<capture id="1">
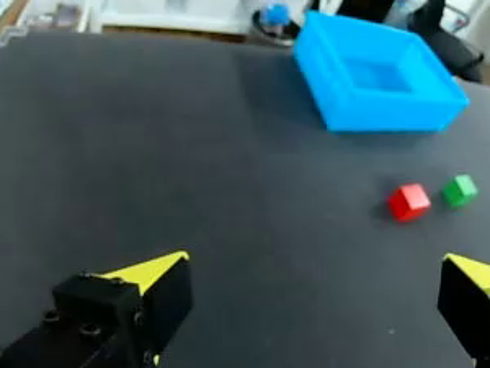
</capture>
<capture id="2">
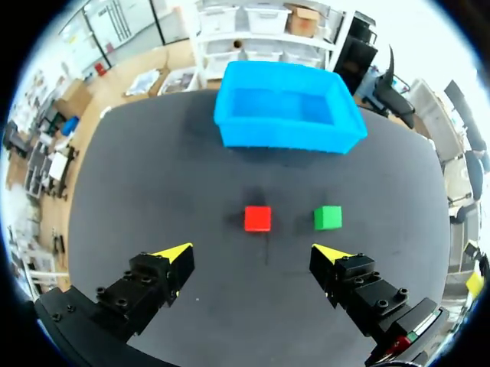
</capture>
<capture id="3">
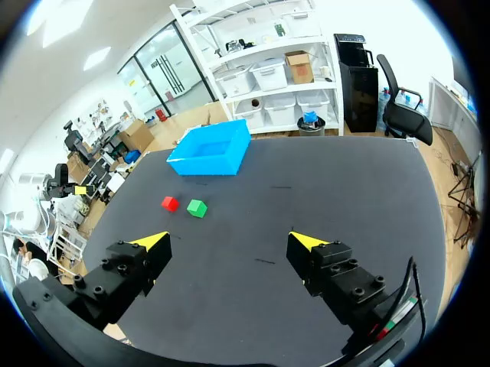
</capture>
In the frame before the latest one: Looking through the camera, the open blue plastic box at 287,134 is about 22 cm away.
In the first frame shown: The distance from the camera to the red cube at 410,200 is 34 cm.
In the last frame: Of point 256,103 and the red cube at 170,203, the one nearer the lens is the red cube at 170,203.
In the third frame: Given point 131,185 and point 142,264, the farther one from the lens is point 131,185.
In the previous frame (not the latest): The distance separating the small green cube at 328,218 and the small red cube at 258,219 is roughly 10 cm.
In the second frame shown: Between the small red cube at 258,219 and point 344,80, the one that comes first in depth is the small red cube at 258,219.
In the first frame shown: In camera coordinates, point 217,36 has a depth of 158 cm.
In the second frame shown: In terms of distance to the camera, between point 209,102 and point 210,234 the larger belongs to point 209,102.
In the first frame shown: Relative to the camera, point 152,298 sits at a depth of 9 cm.
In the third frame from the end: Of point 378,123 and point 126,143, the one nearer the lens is point 126,143.
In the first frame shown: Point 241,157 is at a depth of 35 cm.
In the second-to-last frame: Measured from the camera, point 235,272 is 20 cm away.
